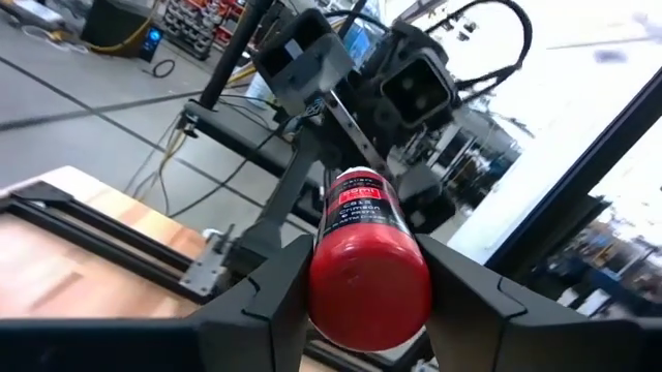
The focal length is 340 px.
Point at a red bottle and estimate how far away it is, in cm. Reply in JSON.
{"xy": [366, 262], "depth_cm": 8.0}
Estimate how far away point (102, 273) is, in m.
0.521
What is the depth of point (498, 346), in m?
0.060
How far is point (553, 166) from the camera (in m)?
3.568
